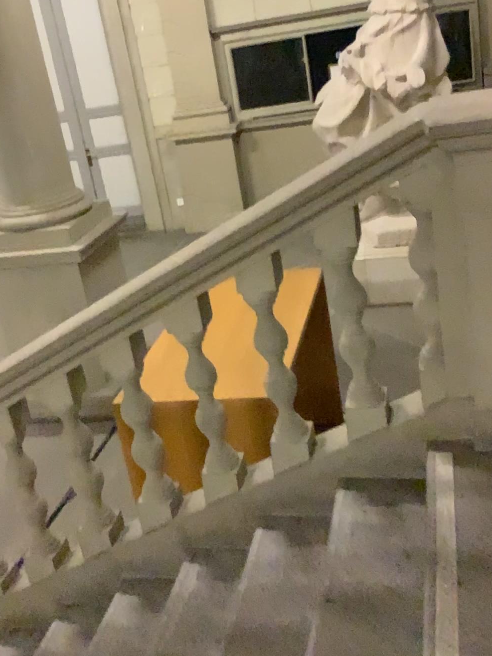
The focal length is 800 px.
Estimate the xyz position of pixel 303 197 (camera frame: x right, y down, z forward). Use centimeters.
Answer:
(17, -39, 235)

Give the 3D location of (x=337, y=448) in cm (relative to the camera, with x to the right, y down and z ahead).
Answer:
(30, 40, 271)

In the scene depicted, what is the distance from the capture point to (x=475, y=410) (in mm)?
2469

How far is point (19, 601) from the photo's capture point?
11.0 feet

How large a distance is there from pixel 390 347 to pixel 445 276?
332 mm

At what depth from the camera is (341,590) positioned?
2302 mm

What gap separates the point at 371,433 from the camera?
2652 millimetres

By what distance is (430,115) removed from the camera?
2158 millimetres

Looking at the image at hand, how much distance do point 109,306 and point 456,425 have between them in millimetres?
1189

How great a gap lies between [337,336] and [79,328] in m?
0.87

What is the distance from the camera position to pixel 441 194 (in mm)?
2233

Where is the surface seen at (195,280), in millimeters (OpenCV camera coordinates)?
(-161, -152, 2529)

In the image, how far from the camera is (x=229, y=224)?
252 cm

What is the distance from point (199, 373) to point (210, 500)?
0.53 m

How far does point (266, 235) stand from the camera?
2407 mm

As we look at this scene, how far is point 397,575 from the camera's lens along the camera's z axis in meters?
2.22
